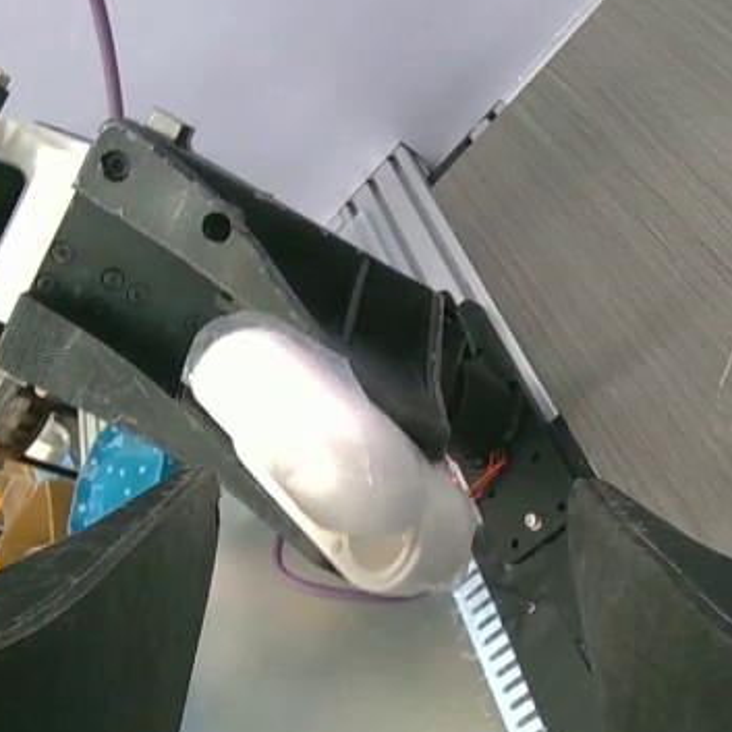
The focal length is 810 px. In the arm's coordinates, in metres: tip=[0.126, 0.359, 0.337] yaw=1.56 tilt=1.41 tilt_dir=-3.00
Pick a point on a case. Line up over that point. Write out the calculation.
Case: pixel (328, 451)
Spot straight below the gripper: (390, 495)
Error right in the picture: about 0.001 m
Error up in the picture: about 0.003 m
Picture right, in the arm's axes = (cos(yaw), sin(yaw)) = (cos(1.56), sin(1.56)) = (0.011, 1.000)
Picture up, in the arm's axes = (-sin(yaw), cos(yaw)) = (-1.000, 0.011)
Move = error right * picture right + error up * picture up = 0.001 * (0.011, 1.000) + 0.003 * (-1.000, 0.011) = (-0.003, 0.001) m
Goal = tip + move = (0.126, 0.359) + (-0.003, 0.001) = (0.123, 0.360) m
Distance to move = sqrt((-0.003)^2 + 0.001^2) = 0.003 m
Already lined up (within 0.02 m)? 0.003 < 0.02, so yes
